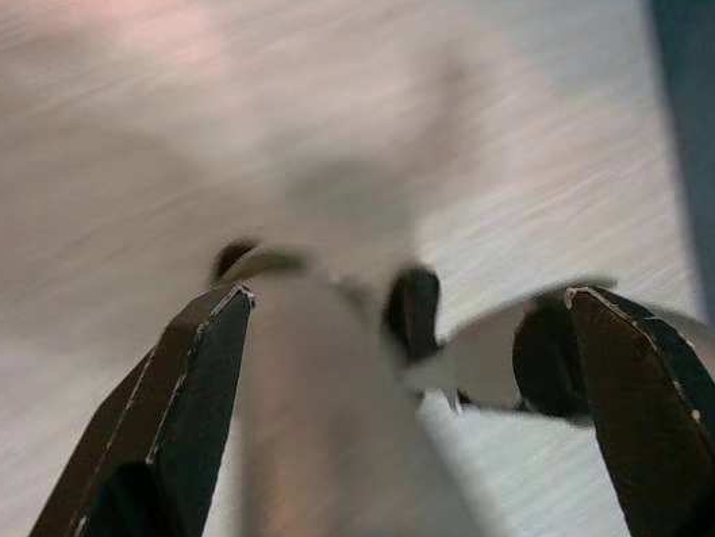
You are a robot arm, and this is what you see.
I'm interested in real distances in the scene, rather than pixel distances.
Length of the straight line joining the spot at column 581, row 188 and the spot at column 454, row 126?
It's about 209 mm.

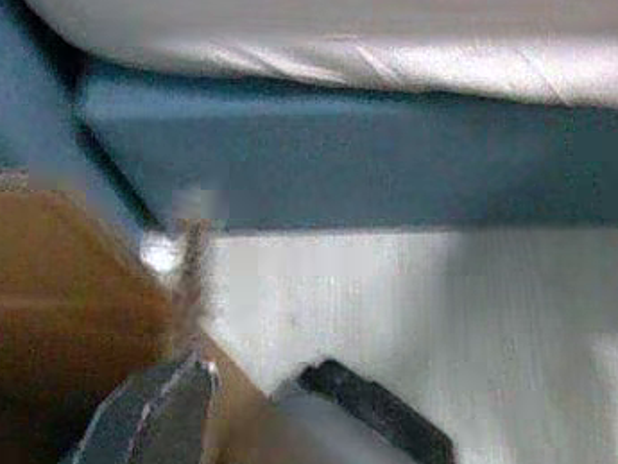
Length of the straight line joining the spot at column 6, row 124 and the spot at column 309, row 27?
It's about 193 mm.

